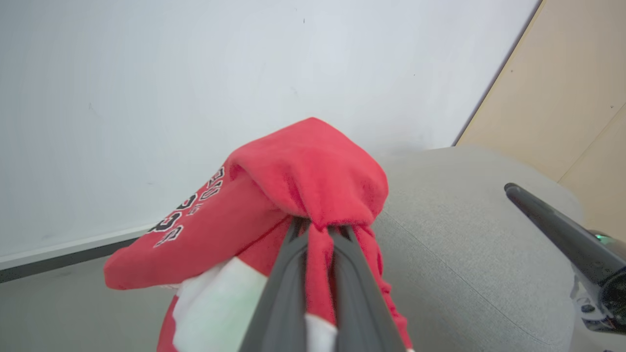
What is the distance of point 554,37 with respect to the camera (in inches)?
41.51

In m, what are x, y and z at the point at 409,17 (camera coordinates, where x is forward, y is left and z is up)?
(0.717, -0.294, 0.524)

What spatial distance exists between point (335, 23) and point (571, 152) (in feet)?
4.365

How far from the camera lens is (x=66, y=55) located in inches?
13.61

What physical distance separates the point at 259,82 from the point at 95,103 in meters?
0.321

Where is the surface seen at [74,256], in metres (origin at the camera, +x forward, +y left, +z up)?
(0.521, 0.552, -0.162)

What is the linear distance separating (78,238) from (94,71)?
380 millimetres

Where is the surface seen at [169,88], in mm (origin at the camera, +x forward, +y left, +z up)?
(461, 285, 195)

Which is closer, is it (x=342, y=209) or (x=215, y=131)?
(x=342, y=209)

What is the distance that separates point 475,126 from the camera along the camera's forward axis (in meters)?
1.405

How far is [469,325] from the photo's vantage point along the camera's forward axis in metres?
0.375

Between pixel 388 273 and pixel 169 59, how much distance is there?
583 millimetres

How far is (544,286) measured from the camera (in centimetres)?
39.5

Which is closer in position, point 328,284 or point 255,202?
point 328,284

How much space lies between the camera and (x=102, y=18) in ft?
1.137

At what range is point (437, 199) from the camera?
0.525 meters

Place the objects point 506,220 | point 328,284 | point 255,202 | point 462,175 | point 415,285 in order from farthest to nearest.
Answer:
1. point 462,175
2. point 506,220
3. point 415,285
4. point 255,202
5. point 328,284

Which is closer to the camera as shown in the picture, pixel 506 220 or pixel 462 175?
pixel 506 220

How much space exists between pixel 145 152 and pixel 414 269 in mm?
595

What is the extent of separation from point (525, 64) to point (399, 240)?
4.500ft

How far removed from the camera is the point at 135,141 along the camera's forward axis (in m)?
0.479

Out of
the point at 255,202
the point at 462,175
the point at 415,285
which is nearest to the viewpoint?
the point at 255,202

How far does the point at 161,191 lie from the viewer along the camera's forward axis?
57.4cm
